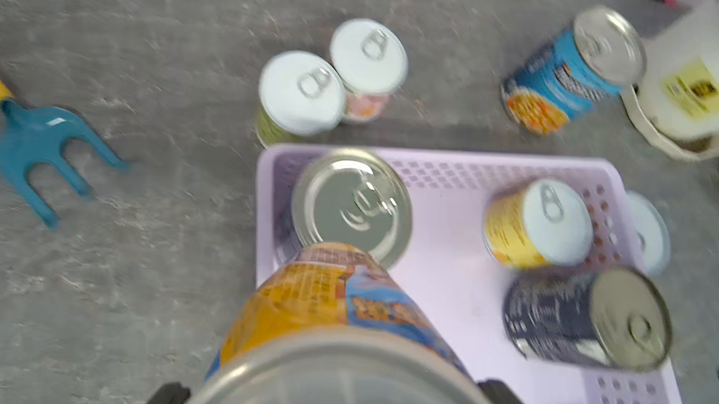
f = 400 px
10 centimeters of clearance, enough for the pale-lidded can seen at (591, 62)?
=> Yes
